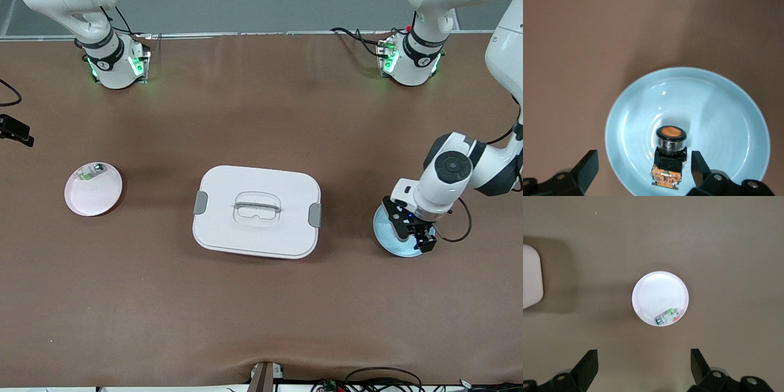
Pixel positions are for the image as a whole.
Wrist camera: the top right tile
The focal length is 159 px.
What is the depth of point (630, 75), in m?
0.20
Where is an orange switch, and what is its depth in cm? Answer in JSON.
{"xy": [670, 156], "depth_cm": 17.5}
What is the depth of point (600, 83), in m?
0.21
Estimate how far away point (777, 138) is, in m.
0.18
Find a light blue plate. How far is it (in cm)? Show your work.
Pixel: (694, 98)
Endpoints: (605, 146), (762, 114)
Size in the image = sqrt((762 - 605)^2 + (146 - 114)^2) = 160 px
True size ≈ 18.2 cm
Depth = focal length * true size / size in the image = 159 * 18.2 / 160 = 18.1 cm
